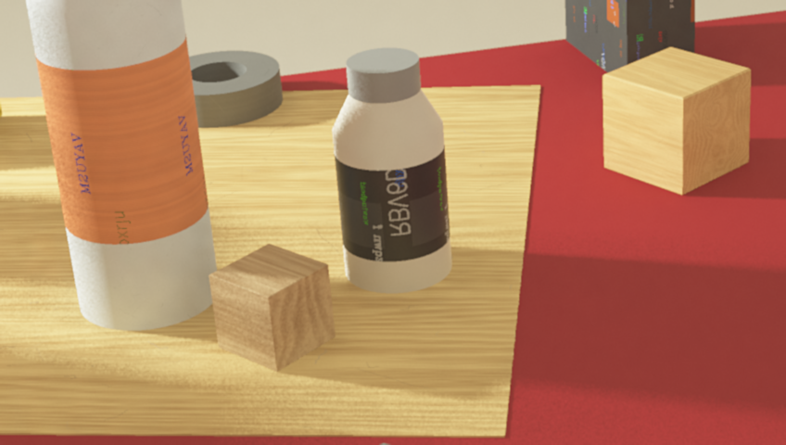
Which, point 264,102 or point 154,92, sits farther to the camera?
point 264,102

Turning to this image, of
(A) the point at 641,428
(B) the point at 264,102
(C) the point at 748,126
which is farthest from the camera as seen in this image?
(B) the point at 264,102

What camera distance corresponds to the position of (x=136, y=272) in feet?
2.186

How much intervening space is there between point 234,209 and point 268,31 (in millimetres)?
2941

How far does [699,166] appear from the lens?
2.495 ft

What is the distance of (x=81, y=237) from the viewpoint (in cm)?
66.7

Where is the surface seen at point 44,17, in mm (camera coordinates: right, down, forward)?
(-133, -79, 626)

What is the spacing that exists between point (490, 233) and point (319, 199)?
0.304 feet

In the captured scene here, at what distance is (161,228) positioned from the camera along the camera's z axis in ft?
2.170

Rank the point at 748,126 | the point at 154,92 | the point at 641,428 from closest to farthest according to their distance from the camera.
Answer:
the point at 641,428 → the point at 154,92 → the point at 748,126

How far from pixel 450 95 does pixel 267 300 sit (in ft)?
0.969

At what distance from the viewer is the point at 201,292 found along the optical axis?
2.250 ft

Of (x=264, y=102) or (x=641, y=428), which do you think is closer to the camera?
(x=641, y=428)

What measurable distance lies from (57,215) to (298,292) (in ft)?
0.645

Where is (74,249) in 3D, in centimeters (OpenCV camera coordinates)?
(-13.2, 1.1, 67.6)

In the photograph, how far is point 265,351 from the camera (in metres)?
0.639

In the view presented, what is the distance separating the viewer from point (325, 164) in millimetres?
819

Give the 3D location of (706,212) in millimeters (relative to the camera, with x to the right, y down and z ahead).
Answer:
(142, -4, 741)

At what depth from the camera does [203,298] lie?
27.07 inches

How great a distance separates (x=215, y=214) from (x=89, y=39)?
16.9 centimetres

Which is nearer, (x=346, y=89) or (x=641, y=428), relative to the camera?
(x=641, y=428)

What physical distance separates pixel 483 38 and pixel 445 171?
288.3cm

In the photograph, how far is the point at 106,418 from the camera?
2.027 ft
